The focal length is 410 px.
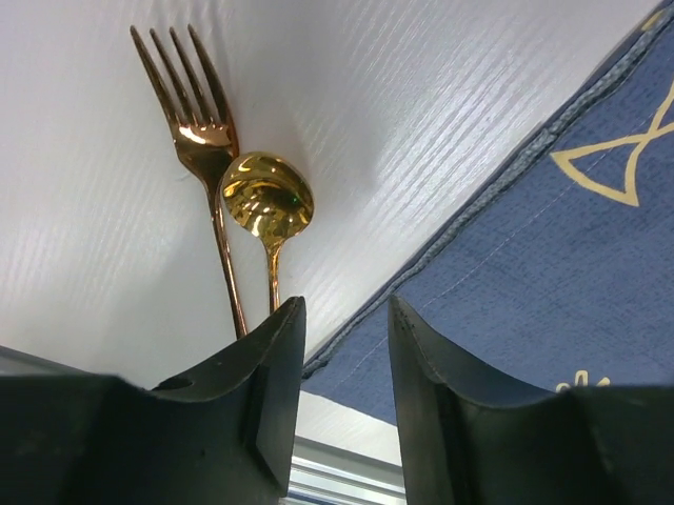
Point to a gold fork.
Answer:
(200,126)

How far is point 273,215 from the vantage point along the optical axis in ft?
0.521

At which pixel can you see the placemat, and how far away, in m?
(569, 242), 0.178 m

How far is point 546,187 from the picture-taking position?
0.160 m

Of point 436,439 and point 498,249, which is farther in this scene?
point 498,249

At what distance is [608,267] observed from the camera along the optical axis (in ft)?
0.612

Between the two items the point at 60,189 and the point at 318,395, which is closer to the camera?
the point at 60,189

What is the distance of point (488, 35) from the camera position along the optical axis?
128 mm

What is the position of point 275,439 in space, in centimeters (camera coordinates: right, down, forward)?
(-1.4, 4.0, 8.8)

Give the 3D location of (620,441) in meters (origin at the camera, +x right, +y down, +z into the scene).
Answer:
(0.021, 0.014, 0.030)

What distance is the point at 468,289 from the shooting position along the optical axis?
0.640 feet

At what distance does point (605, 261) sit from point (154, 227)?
0.201 metres

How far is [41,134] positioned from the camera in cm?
15.0

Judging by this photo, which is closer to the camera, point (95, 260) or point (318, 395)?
point (95, 260)

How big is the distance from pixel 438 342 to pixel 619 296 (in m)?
0.151

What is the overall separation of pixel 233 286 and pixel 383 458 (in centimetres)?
20.9

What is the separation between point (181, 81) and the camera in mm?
136

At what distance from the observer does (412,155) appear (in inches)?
6.09

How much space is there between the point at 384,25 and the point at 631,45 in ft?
0.258
